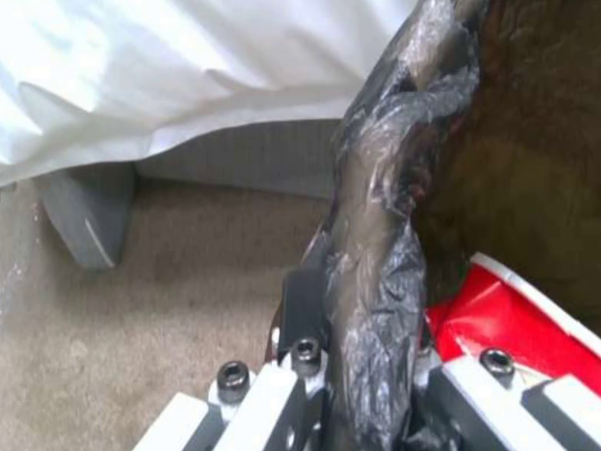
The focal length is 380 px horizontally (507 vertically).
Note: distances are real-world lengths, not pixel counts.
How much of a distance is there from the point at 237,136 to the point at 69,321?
0.844 ft

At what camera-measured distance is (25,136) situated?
0.283 meters

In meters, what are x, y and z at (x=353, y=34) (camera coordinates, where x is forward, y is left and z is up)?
(0.259, -0.036, 0.098)

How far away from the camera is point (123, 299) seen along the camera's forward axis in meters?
0.450

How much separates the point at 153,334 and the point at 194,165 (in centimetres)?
17.4

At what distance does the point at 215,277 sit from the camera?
467 millimetres

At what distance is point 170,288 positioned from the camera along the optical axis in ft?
1.504

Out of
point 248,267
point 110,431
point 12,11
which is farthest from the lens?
point 248,267

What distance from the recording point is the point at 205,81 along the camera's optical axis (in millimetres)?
267

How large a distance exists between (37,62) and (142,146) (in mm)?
80

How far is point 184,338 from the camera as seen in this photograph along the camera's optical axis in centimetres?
42.9

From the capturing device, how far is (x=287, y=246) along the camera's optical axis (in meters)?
0.492

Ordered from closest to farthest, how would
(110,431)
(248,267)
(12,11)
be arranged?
(12,11) < (110,431) < (248,267)

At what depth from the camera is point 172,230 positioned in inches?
19.65

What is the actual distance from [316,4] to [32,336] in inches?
16.43

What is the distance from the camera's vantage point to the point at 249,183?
0.518 metres

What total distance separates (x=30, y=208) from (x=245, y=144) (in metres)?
0.302

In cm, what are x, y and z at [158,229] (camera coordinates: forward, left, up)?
(49.8, 18.9, -0.5)

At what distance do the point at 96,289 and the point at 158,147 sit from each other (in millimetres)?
219

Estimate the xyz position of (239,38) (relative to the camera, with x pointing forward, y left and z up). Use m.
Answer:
(0.254, 0.041, 0.093)

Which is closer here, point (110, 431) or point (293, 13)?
point (293, 13)

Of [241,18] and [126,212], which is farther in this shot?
[126,212]

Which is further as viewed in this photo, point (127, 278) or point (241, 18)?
point (127, 278)
